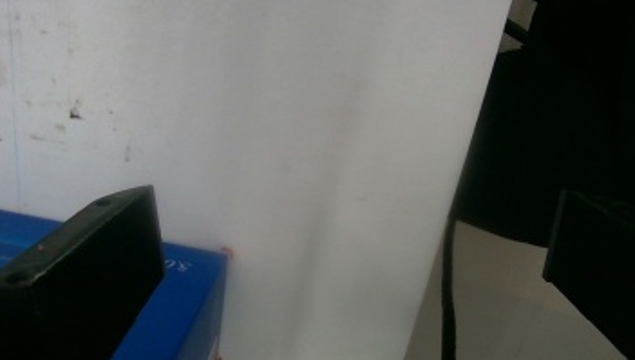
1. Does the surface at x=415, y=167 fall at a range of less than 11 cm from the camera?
Nope
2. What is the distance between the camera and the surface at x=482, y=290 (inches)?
Approximately 39.4 in.
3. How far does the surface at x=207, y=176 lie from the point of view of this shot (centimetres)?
About 26.4 cm.
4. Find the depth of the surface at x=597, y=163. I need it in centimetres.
34.6 cm from the camera.
